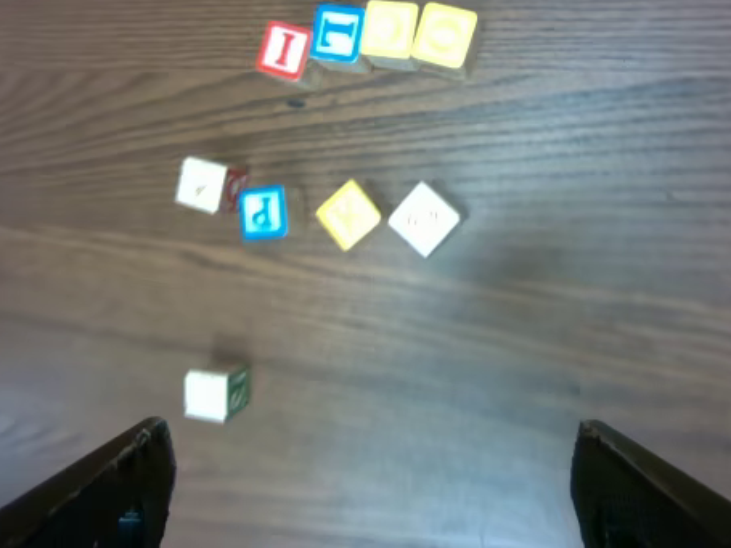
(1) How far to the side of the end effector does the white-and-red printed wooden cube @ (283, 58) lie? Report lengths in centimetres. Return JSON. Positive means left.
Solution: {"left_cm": 5.2}
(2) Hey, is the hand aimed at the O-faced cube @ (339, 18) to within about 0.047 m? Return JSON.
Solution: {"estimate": false}
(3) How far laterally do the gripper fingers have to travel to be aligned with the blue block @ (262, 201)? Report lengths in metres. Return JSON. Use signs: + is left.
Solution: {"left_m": 0.067}
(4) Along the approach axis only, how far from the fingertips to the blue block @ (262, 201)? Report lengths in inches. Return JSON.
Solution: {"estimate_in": 9.0}
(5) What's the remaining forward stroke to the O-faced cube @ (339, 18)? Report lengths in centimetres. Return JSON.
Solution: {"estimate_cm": 25.0}
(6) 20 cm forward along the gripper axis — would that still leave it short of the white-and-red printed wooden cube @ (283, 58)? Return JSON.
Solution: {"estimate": true}
